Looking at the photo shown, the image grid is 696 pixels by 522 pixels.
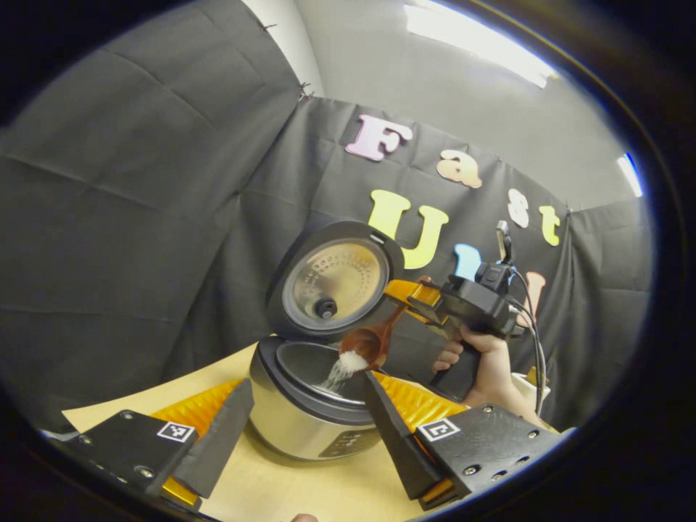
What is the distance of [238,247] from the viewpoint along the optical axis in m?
0.830

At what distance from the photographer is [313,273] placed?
39.8 cm

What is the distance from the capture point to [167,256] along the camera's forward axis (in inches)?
21.54

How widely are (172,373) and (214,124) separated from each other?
3.610 ft

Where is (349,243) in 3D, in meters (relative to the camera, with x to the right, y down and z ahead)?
(0.002, -0.034, 0.391)

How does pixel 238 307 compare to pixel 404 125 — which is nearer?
pixel 238 307

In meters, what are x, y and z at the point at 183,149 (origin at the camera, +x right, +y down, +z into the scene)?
(-0.484, -0.404, 0.500)

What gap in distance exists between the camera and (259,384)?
247 millimetres

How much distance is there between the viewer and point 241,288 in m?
0.819

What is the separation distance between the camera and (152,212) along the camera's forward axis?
1.516 feet

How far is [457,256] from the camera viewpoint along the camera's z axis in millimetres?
976

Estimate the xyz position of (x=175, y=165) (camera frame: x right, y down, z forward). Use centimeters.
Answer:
(-49.7, -33.7, 49.3)

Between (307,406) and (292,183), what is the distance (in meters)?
0.933

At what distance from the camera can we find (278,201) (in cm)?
89.2

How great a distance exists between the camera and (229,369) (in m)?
0.435

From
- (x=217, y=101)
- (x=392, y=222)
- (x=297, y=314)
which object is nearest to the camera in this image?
(x=297, y=314)

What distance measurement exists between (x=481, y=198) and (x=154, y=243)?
1433 millimetres

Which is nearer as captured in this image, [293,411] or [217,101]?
[293,411]

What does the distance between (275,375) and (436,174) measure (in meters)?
1.201

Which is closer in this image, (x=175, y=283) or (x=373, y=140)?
(x=175, y=283)

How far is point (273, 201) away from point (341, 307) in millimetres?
638

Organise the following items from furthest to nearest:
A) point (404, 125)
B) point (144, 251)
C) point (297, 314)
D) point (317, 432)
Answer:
point (404, 125), point (144, 251), point (297, 314), point (317, 432)

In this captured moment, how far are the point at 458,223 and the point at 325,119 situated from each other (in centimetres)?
93.3
